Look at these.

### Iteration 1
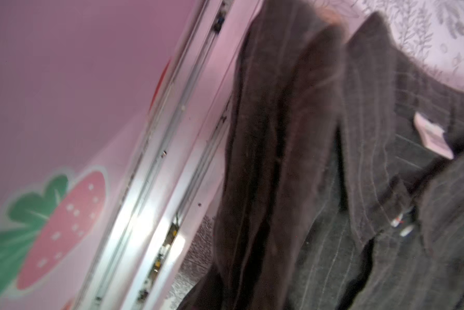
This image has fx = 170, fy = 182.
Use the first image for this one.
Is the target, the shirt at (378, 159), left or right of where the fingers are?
right

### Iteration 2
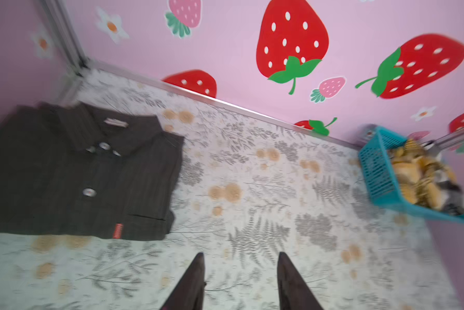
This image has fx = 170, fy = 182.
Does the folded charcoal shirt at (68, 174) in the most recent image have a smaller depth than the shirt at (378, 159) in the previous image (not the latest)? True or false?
false
